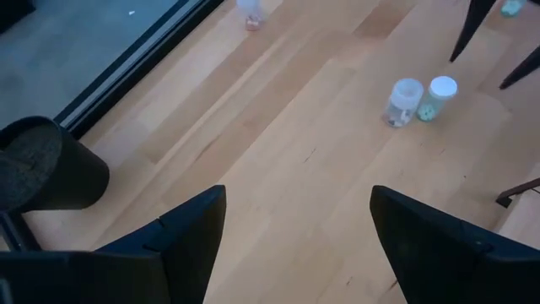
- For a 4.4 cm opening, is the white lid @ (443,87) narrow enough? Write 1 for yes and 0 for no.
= 1
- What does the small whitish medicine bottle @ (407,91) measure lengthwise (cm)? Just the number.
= 6.5
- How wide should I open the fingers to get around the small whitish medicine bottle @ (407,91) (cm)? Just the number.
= 3.2
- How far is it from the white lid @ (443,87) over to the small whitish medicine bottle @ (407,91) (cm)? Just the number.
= 3.7
